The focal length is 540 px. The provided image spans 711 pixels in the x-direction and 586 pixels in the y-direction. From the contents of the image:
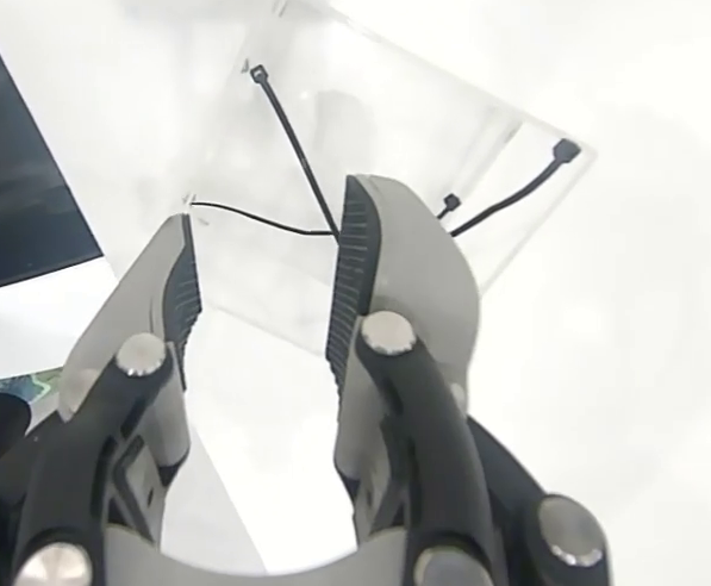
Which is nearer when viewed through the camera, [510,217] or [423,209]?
[423,209]

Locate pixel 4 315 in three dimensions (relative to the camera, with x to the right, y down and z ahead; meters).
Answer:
(-0.410, 0.027, 0.563)

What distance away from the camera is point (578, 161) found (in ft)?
0.62

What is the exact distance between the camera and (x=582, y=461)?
0.855 feet

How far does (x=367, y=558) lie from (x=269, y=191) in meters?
0.14

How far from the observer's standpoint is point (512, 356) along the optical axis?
0.23 meters

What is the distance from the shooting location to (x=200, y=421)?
0.792 feet

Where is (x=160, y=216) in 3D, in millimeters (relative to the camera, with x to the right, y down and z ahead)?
(-74, -29, 189)

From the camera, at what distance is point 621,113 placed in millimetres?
181

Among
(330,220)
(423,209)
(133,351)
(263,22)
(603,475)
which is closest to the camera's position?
(133,351)

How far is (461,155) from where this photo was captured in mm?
185

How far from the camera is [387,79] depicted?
0.17 m

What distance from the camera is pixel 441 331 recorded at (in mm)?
92

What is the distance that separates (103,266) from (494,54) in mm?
496

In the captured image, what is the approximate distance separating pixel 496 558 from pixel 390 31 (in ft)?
0.47

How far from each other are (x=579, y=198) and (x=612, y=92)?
3.6 centimetres

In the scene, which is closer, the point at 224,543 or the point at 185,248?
the point at 185,248

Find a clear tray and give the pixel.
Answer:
(407,99)
